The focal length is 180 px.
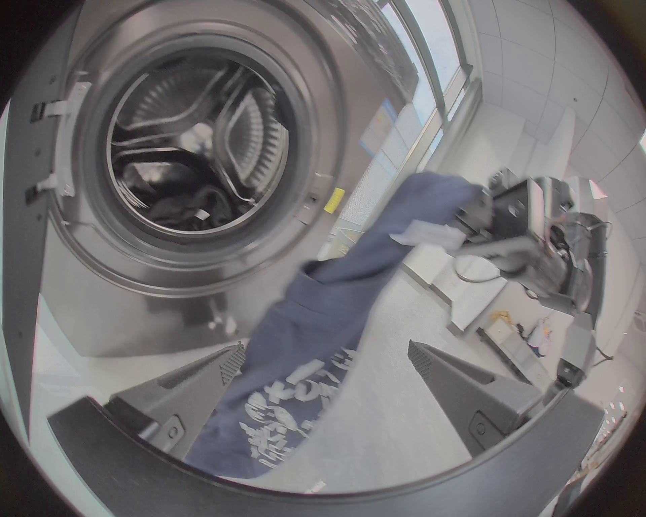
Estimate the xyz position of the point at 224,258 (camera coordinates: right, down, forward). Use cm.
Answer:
(-16.9, 0.1, 27.8)

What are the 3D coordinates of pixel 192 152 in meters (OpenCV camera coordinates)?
(-0.331, -0.267, 0.339)

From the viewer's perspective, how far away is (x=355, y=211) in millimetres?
1842

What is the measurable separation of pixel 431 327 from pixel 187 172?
69.84 inches

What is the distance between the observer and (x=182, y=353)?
1.123ft

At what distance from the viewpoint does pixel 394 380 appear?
2.041 ft

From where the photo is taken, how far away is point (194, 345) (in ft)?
1.18

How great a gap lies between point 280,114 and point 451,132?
2388 millimetres

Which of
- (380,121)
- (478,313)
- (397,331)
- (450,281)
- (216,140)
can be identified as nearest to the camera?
(380,121)

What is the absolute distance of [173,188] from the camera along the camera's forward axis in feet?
1.20

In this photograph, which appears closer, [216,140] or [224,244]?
[224,244]

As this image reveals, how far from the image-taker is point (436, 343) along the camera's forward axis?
3.586ft

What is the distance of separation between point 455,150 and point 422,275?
1639 mm

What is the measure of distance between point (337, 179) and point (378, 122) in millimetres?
144

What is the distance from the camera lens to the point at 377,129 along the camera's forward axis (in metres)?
0.29

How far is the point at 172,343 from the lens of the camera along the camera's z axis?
12.02 inches

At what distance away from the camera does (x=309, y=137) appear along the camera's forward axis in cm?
23.8

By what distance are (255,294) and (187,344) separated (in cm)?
22.7

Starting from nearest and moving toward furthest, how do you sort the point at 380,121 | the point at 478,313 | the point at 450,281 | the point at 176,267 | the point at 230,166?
the point at 176,267
the point at 380,121
the point at 230,166
the point at 478,313
the point at 450,281

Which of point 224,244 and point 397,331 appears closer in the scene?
point 224,244

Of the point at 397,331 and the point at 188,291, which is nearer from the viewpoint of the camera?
the point at 188,291

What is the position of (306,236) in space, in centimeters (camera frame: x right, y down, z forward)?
(-3.5, -4.5, 36.8)

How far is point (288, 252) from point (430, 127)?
2213 millimetres
